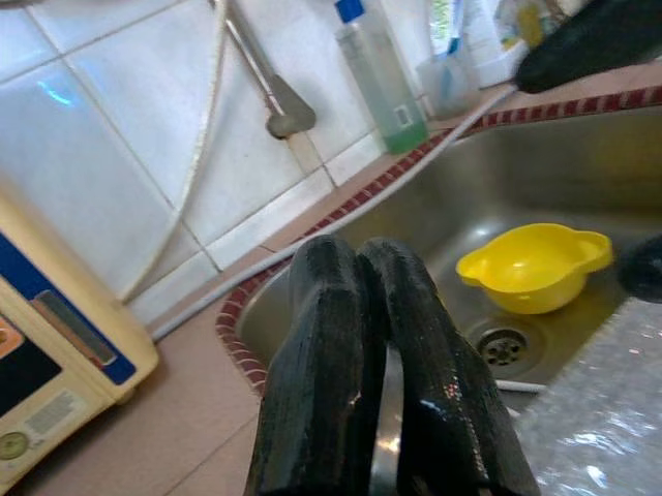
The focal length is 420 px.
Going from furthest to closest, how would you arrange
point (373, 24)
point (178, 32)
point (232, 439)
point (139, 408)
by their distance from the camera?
point (373, 24) > point (178, 32) > point (139, 408) > point (232, 439)

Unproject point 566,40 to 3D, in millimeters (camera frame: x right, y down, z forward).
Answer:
(77, -69, 137)

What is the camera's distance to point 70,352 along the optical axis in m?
0.287

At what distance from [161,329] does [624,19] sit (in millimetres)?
415

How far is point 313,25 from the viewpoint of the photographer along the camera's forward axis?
52.1cm

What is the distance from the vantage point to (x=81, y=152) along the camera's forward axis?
1.365ft

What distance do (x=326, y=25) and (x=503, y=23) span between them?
0.814 ft

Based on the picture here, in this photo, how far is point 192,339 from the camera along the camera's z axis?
15.05 inches

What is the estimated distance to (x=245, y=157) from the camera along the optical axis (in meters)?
0.495

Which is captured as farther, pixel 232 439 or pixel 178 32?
pixel 178 32

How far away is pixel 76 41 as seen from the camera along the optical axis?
40.7 cm

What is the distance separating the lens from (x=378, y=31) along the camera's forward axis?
0.504 metres

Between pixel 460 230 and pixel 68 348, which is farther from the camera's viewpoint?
pixel 460 230

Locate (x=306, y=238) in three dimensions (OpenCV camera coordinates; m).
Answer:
(-0.031, -0.011, 0.452)

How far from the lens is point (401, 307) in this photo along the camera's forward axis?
0.071 metres

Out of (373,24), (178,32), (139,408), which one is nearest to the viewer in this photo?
(139,408)

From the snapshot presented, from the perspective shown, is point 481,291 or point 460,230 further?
point 460,230

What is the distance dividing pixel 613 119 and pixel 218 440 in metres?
0.444

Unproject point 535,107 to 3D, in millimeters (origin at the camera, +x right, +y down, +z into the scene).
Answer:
(226, -159, 467)

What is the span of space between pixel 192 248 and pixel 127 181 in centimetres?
9.9

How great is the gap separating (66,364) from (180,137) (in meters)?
0.266

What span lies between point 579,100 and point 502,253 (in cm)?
17.6

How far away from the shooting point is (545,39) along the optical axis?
142 millimetres
